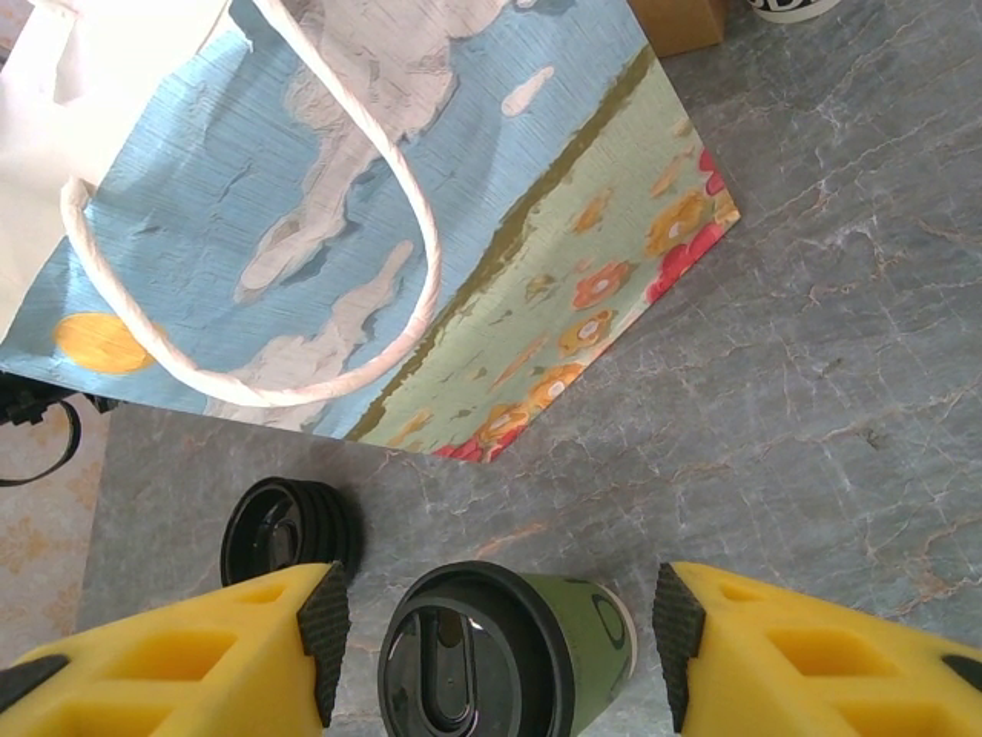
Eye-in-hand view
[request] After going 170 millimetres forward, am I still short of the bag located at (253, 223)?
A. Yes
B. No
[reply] B
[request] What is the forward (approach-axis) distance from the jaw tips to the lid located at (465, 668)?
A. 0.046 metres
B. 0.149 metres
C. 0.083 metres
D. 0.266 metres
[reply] C
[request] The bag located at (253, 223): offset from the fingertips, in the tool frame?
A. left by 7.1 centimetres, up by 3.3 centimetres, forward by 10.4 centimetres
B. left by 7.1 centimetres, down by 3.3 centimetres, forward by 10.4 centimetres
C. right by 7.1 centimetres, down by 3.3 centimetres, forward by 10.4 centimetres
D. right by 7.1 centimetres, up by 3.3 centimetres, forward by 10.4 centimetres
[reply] A
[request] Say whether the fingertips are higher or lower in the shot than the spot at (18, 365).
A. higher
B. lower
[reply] B
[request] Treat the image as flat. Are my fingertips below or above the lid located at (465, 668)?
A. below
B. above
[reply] B
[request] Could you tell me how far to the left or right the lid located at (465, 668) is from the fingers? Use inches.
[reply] Left by 0.5 inches
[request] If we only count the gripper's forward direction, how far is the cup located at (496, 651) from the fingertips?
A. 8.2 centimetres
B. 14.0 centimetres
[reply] A
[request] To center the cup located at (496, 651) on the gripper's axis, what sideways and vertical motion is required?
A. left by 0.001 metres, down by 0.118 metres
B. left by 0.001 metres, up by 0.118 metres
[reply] A
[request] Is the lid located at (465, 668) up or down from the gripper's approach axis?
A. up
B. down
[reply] B
